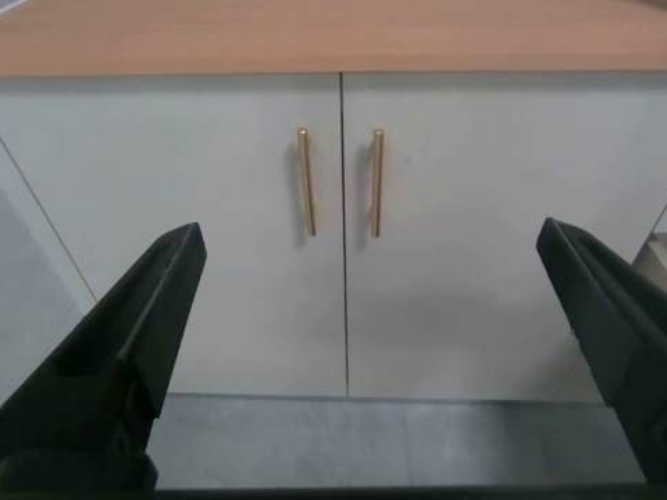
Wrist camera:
Along the viewing direction, how far away is the cupboard doors at (455, 250), in centimetres?
60.2cm
Along the viewing direction, how far away is the surface at (85, 196), in centimetres?
56.2cm
Along the viewing direction, how far away is the surface at (512, 286), in centimetres?
64.5cm
Along the viewing direction, how far away is the surface at (124, 215), in centimetres?
58.0cm
Along the viewing direction, how far away is the surface at (500, 413), in centimetres?
94.5cm
